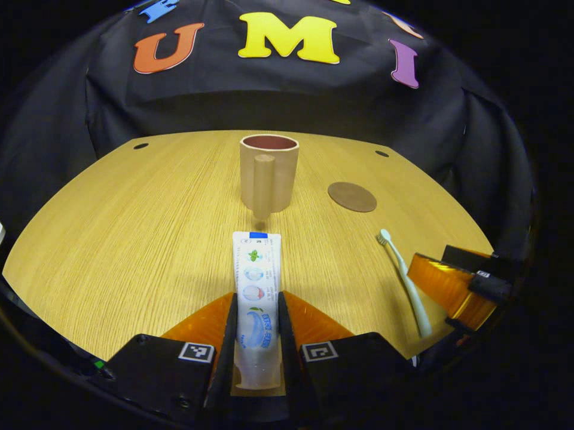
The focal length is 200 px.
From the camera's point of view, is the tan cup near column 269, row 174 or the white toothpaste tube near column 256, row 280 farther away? the tan cup
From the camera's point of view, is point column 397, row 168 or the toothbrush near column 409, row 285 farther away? point column 397, row 168
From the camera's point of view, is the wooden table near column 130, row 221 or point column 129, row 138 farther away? point column 129, row 138
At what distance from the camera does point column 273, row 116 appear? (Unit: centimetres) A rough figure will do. about 56 centimetres
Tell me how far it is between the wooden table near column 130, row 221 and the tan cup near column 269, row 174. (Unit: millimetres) about 204 millimetres
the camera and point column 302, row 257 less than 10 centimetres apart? no
